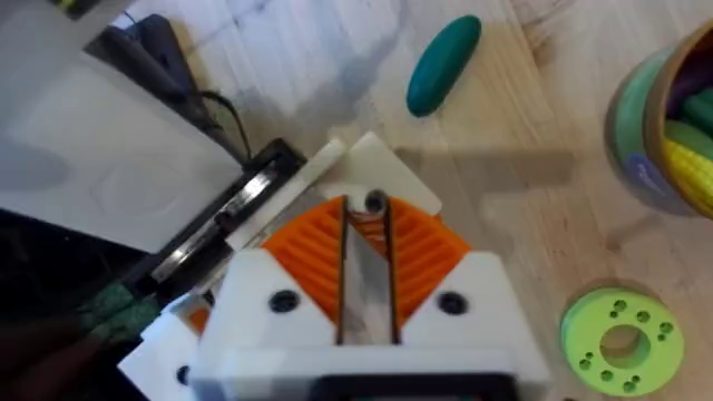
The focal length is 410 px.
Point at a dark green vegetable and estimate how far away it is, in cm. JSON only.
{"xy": [449, 50], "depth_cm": 32.2}
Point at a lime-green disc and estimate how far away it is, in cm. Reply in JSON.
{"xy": [630, 372], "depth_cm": 33.3}
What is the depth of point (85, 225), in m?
0.152
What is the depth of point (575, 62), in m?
0.334
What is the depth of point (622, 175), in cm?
33.7
